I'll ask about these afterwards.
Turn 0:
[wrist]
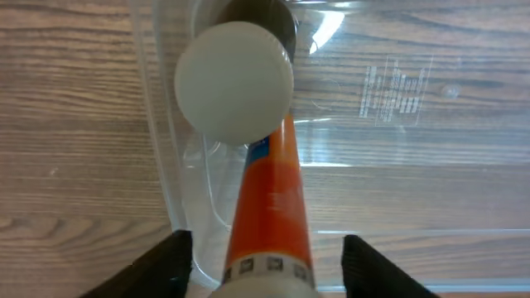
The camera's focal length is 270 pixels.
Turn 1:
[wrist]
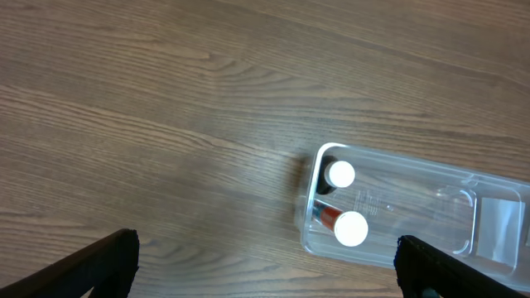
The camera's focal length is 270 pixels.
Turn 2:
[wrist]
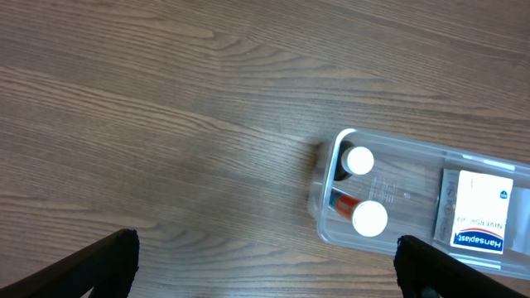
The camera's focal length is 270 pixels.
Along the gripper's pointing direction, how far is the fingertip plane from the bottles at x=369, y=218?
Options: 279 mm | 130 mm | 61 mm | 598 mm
130 mm
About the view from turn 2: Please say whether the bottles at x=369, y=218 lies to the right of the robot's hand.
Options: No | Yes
Yes
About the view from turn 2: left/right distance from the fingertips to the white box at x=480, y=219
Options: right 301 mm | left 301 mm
right 301 mm
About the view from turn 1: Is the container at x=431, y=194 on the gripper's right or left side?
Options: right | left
right
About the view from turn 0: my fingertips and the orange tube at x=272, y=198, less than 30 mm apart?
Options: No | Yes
Yes
